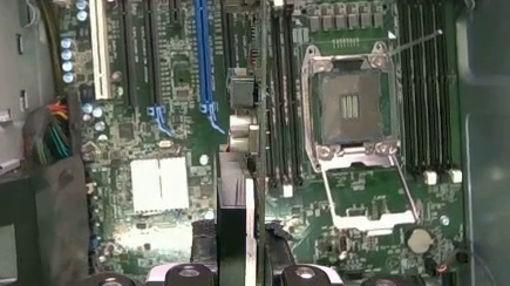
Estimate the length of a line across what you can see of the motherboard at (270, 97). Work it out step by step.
Physical size: about 30.5 cm
Opposite edges: (82, 113), (455, 82)
Apparent size = sqrt((455 - 82)^2 + (113 - 82)^2) = 374 px
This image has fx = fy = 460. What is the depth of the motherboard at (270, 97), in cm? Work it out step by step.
Distance from the camera = focal length * physical size / apparent size = 460 * 30.5 / 374 = 37.5 cm
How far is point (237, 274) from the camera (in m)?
0.126
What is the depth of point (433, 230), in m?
0.380
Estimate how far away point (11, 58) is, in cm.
30.0
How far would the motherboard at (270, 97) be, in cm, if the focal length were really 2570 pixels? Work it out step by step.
Distance from the camera = focal length * physical size / apparent size = 2570 * 30.5 / 374 = 209.6 cm
